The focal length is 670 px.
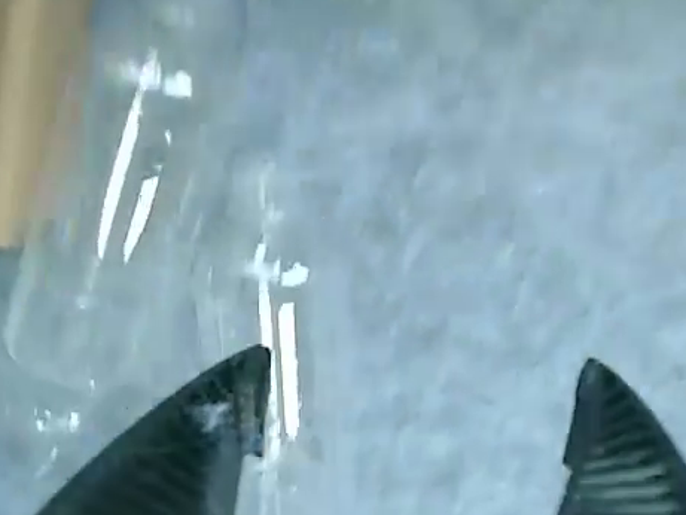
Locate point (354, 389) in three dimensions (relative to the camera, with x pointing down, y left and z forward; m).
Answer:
(0.042, -0.004, 0.216)

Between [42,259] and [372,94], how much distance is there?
110mm

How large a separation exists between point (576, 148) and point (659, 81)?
0.090ft

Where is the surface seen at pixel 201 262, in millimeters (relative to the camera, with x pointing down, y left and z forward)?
(2, 42, 201)

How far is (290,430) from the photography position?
22.2 centimetres

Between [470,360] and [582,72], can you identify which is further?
[470,360]

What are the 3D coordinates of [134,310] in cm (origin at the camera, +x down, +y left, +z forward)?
(1.6, 6.4, 20.6)

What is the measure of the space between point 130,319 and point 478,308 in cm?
10.7

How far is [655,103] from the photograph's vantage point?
0.607ft

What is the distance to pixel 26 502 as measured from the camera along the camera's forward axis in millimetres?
233

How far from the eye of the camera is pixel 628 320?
20.6 centimetres

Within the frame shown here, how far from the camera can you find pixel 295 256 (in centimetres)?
20.0

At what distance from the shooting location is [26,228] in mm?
197

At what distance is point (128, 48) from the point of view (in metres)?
0.18

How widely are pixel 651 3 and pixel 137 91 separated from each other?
14.0cm

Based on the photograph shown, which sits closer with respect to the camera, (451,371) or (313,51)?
(313,51)

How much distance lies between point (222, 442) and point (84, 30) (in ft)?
0.43

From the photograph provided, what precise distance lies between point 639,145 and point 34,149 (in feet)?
0.53

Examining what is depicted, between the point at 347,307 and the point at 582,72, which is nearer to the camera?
the point at 582,72

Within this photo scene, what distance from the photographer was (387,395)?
0.22 metres

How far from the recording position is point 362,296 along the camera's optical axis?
8.04 inches
